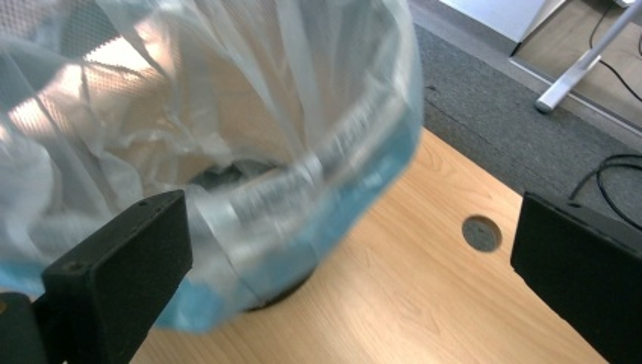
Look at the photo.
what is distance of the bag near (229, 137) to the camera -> Roughly 38.4 centimeters.
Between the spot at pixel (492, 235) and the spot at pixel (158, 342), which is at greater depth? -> The spot at pixel (492, 235).
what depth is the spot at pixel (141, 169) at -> Roughly 31.2 centimeters.
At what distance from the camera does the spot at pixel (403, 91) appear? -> Roughly 14.2 centimeters.
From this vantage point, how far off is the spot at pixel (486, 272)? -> Roughly 38.4 centimeters.
